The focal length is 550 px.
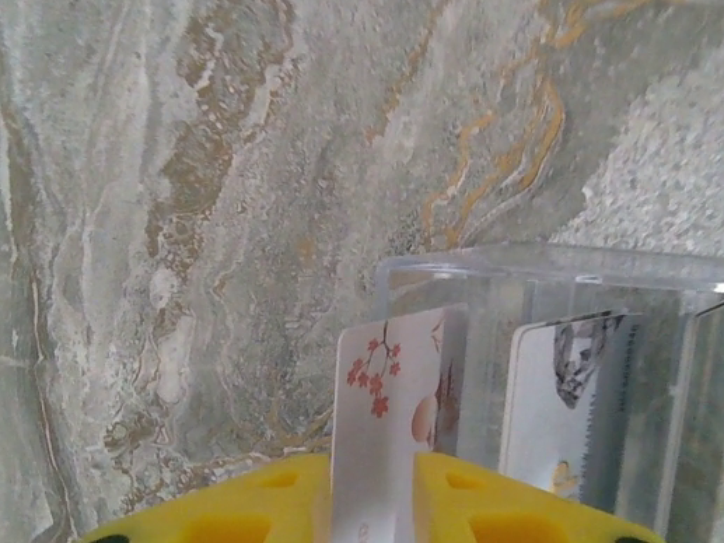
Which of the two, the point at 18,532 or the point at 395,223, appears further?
the point at 18,532

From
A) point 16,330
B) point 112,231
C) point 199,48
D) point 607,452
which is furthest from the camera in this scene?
point 16,330

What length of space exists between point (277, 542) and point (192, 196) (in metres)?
0.17

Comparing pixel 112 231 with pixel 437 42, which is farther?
pixel 112 231

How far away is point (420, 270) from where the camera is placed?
18.7 cm

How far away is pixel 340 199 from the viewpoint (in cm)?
19.4

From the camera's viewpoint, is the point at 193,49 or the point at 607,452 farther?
the point at 193,49

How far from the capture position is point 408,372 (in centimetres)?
13.4

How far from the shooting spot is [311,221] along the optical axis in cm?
19.8

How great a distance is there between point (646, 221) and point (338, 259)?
100 mm

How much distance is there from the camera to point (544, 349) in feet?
0.40

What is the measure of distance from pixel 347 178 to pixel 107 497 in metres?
0.18

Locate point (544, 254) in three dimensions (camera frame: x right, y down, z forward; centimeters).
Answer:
(5.7, -0.6, 17.3)

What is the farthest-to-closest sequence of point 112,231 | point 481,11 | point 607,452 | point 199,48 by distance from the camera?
point 112,231, point 199,48, point 481,11, point 607,452

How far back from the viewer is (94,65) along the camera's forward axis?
220mm

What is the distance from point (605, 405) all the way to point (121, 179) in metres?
0.19

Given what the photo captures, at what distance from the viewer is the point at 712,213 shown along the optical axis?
0.16 meters

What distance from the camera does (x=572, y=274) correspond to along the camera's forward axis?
0.17m

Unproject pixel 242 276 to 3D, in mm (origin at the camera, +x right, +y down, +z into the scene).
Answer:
(-45, 2, 210)

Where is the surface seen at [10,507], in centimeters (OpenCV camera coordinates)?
(-17.2, 11.6, 26.5)

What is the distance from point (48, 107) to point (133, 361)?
0.370 ft

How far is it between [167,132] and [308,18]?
70 mm

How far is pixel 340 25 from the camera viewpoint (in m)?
0.19
